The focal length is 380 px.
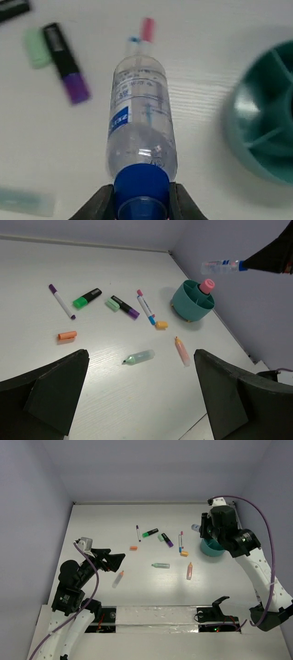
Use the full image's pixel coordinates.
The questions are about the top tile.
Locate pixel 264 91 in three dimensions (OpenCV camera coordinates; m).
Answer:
(0.135, -0.021, 0.432)

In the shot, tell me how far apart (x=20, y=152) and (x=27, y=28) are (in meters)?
0.155

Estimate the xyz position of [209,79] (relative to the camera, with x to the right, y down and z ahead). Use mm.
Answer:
(78, -36, 464)

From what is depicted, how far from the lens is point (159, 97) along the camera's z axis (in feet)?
0.584

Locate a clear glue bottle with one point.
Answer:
(141, 128)

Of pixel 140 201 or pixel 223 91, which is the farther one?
pixel 223 91

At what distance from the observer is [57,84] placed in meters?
0.470

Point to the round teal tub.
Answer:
[254, 151]

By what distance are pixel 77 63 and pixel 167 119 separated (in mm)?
323

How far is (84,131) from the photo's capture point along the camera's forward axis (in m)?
0.458

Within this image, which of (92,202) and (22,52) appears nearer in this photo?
(92,202)

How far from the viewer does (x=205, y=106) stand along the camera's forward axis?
0.458 m

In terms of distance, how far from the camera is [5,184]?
17.64 inches

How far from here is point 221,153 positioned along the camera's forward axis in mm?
447

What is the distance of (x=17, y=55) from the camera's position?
478 millimetres

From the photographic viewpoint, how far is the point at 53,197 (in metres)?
0.443

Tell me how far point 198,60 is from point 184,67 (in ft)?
0.064

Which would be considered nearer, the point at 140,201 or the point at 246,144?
the point at 140,201

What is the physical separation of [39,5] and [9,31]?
4.9cm
